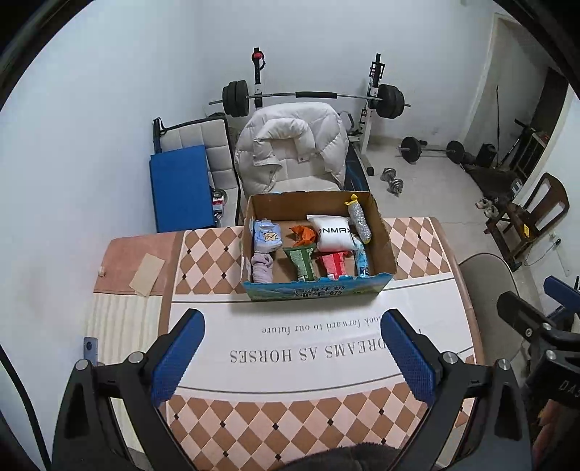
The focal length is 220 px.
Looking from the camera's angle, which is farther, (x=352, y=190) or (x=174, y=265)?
(x=352, y=190)

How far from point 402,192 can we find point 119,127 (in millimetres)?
2002

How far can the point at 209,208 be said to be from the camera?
0.969m

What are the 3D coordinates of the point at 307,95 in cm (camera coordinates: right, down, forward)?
(12.3, -116.6, 144.0)

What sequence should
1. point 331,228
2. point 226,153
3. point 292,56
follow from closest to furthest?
point 331,228, point 226,153, point 292,56

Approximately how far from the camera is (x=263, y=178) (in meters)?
1.093

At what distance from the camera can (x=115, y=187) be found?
62.5cm

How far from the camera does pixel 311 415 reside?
0.365 metres

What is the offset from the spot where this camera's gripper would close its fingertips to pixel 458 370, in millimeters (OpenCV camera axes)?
(65, 13, -74)

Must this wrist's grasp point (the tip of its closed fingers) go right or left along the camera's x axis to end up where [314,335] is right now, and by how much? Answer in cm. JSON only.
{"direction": "right", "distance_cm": 5.2}

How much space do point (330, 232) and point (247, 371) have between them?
38.1 centimetres

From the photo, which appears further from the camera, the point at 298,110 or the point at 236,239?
the point at 298,110

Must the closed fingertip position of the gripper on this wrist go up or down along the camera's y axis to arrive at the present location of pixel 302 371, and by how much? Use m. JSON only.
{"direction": "down", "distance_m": 0.235}

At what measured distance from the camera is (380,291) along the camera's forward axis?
0.520 meters

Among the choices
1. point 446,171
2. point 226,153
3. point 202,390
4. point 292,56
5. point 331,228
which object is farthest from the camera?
point 446,171

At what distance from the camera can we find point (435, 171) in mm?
1941

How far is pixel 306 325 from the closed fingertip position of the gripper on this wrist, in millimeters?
381

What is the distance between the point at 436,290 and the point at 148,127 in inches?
51.81

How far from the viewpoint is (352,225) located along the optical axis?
1.930 ft

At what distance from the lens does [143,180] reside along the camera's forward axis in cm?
81.5

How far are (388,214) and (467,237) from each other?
0.784 metres

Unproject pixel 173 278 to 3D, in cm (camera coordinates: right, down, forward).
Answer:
(-32.2, 8.9, 54.6)

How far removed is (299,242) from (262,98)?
1619 millimetres

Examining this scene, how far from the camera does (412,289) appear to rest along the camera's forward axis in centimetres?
52.0

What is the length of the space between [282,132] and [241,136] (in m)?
0.201

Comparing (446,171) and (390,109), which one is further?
(446,171)

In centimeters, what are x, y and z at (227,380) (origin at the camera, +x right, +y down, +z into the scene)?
(-14.0, 29.6, 40.7)
